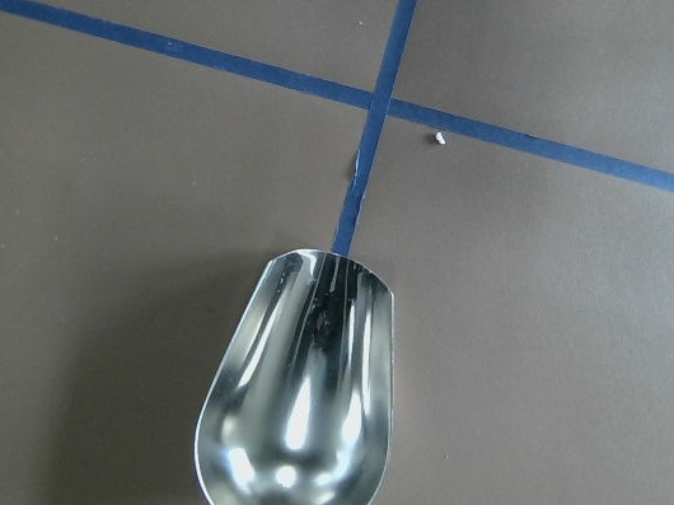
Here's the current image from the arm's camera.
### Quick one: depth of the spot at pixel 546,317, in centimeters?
Approx. 34.4 centimetres

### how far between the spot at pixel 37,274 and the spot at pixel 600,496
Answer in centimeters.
Approx. 34.7 centimetres

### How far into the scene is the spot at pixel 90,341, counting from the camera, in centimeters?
Approx. 32.9 centimetres

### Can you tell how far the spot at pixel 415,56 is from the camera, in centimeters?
Approx. 33.8 centimetres

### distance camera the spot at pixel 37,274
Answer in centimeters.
Approx. 32.7 centimetres

